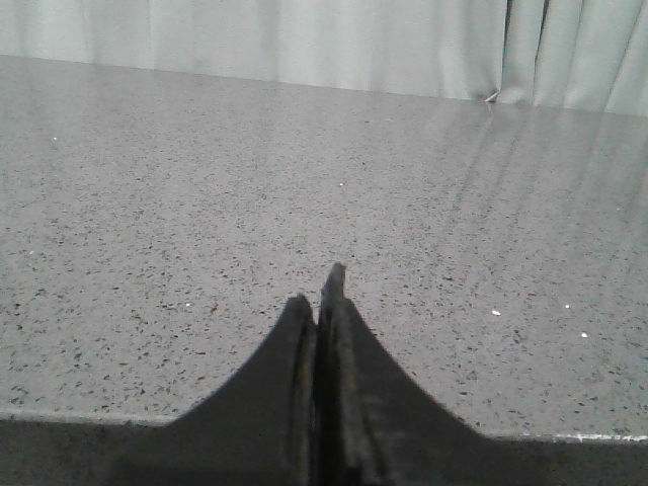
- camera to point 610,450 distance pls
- About 0.195 m
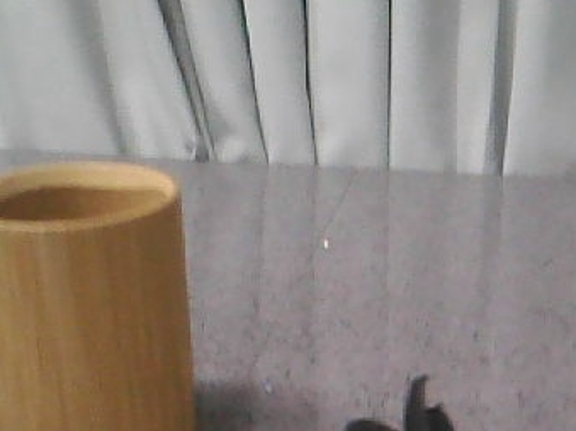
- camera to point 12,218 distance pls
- About 0.357 m
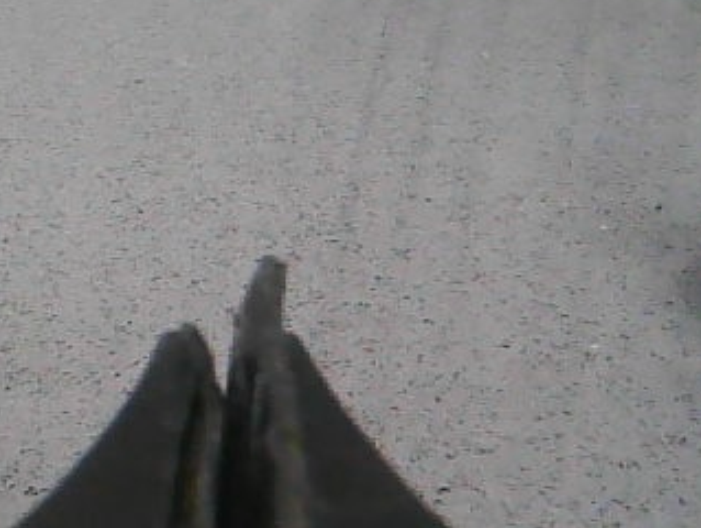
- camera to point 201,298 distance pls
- About 0.455 m
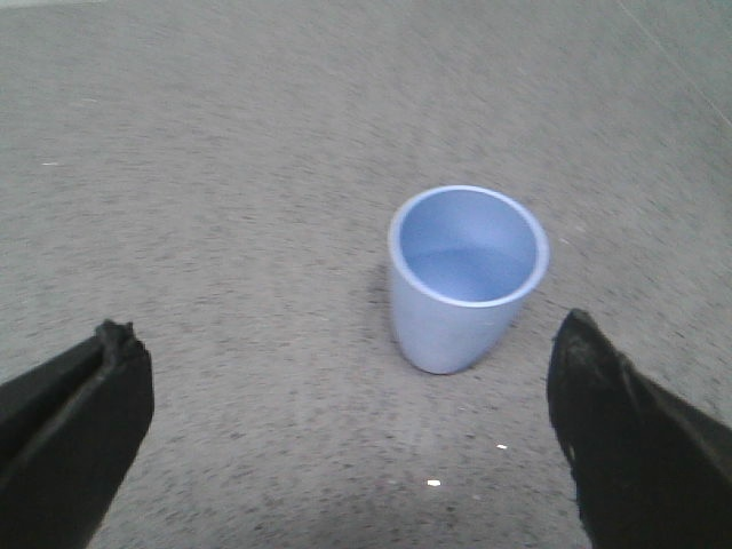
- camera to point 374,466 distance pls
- About 0.320 m
